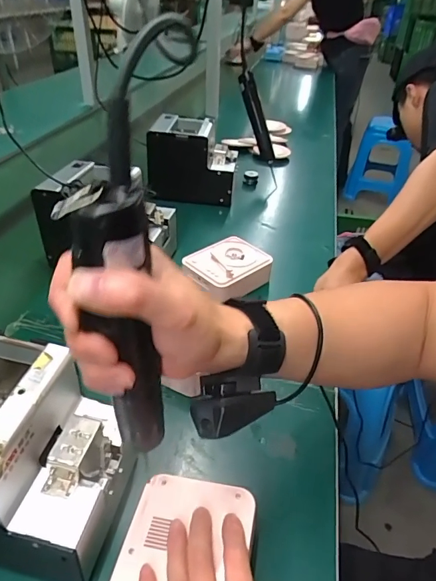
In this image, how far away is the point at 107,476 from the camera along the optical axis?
348 millimetres

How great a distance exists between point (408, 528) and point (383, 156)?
2.181 meters

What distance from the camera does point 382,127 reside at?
8.244 feet

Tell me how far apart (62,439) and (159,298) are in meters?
0.190

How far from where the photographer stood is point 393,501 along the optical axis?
115.1 centimetres

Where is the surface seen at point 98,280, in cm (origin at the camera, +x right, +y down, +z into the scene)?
(-5.9, -0.5, 20.5)

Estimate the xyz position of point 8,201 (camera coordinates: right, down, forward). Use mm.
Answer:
(-484, -205, 970)

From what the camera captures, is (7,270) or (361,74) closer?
(7,270)

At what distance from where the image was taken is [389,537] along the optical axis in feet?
3.519

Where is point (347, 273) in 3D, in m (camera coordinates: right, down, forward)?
(0.207, -0.027, 0.669)

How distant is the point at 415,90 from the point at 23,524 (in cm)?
118.0

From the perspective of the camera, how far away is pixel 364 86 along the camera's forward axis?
2394 mm

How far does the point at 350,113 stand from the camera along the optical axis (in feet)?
7.835

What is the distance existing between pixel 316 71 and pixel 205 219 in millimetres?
1754

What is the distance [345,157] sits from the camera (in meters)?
2.560

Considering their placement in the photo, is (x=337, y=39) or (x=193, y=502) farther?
(x=337, y=39)

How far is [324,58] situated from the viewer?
7.319 feet

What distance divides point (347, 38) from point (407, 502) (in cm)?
221.6

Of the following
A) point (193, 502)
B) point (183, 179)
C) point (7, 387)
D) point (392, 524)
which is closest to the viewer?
point (193, 502)

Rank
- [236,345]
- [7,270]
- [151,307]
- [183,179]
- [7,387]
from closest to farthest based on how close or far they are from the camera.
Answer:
1. [151,307]
2. [236,345]
3. [7,387]
4. [7,270]
5. [183,179]

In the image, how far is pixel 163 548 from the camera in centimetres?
32.9

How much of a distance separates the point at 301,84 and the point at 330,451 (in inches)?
86.91
